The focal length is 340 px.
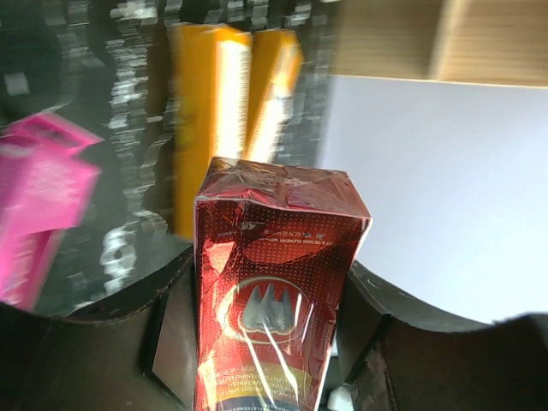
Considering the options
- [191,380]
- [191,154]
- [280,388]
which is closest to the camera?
[191,380]

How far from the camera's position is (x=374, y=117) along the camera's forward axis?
2.479ft

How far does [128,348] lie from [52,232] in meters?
0.159

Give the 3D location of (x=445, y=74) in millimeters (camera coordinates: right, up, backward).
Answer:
(329, 258, -639)

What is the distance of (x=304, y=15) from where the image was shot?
1.713 ft

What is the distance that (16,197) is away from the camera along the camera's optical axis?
150mm

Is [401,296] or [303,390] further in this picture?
[303,390]

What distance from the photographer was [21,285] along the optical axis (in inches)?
6.79

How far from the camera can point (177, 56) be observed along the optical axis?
0.899 ft

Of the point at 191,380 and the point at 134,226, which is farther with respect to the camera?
the point at 134,226

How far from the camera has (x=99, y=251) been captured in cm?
24.3

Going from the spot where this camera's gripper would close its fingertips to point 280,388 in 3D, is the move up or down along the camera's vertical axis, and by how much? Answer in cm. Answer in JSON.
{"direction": "down", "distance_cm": 5.1}

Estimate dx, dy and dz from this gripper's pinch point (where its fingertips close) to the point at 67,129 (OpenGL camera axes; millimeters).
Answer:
(-112, 63, -32)

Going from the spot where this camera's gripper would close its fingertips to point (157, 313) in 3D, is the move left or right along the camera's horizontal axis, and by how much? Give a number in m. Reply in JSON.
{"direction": "left", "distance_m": 0.025}

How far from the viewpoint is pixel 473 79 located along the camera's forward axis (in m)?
0.623

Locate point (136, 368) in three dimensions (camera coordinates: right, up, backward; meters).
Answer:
(-0.027, -0.031, -0.065)

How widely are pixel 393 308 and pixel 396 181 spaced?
72.8 cm

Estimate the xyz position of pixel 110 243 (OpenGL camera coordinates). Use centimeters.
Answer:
(-12.4, -2.6, -25.1)

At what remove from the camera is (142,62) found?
0.805ft

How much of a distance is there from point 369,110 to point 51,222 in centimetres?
71.1

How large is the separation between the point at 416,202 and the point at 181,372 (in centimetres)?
73.9

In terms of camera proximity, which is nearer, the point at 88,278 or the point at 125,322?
the point at 125,322

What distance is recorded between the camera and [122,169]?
0.814ft

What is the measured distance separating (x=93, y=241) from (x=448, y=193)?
705 mm

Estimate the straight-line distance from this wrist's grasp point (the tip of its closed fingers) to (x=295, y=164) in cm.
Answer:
49.1

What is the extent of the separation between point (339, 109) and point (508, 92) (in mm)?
338

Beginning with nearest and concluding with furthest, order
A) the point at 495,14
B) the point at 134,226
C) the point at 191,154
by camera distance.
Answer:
the point at 134,226 → the point at 191,154 → the point at 495,14
